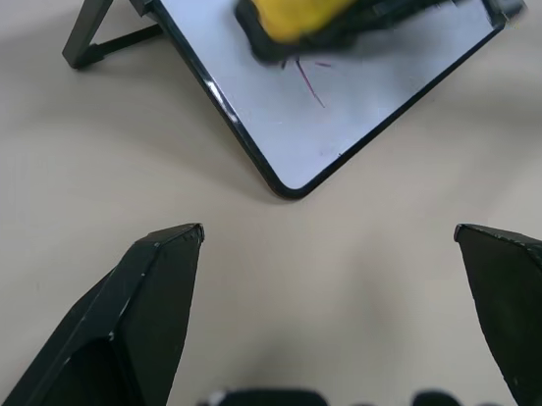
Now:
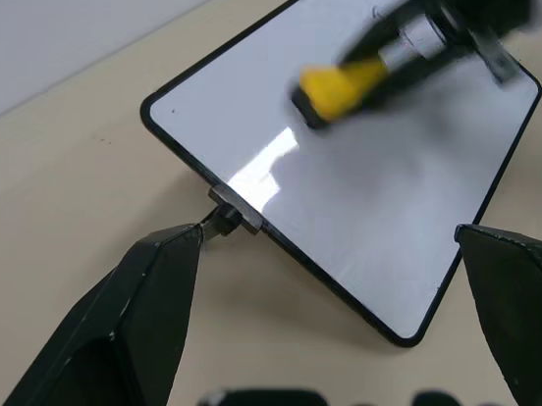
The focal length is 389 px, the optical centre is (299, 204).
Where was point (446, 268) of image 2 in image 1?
[355, 140]
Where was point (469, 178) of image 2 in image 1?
[405, 70]
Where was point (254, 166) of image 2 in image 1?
out of view
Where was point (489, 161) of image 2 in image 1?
[429, 64]
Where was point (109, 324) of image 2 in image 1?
on the gripper
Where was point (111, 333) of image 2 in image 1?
on the gripper
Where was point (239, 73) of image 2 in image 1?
out of view
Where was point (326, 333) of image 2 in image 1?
[206, 173]
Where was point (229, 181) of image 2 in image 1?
out of view
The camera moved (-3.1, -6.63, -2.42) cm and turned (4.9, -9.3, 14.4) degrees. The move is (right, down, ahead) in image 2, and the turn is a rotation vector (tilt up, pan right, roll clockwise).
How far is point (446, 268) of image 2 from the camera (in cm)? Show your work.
Match in image 1: (355, 140)
Lens distortion: small
With the camera's turn undone = (355, 140) rotated by (-4.9, 9.3, -14.4) degrees = (406, 152)
Disparity in y = 152 - 268 = -116 px
Pixels from centre = 152 - 204 = -52 px
Depth = (focal length * move down - pixels from centre * move ahead) / disparity = (389 * (-6.63) - (-52) * (-2.42)) / (-116) = (-2579.07 - 125.84) / (-116) = -2704.91 / (-116) = 23.3 cm
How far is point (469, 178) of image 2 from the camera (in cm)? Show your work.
Match in image 1: (405, 70)
Lens distortion: small
With the camera's turn undone = (405, 70) rotated by (-4.9, 9.3, -14.4) degrees = (437, 70)
Disparity in y = 70 - 178 = -108 px
Pixels from centre = 70 - 204 = -134 px
Depth = (focal length * move down - pixels from centre * move ahead) / disparity = (389 * (-6.63) - (-134) * (-2.42)) / (-108) = (-2579.07 - 324.28) / (-108) = -2903.35 / (-108) = 26.9 cm
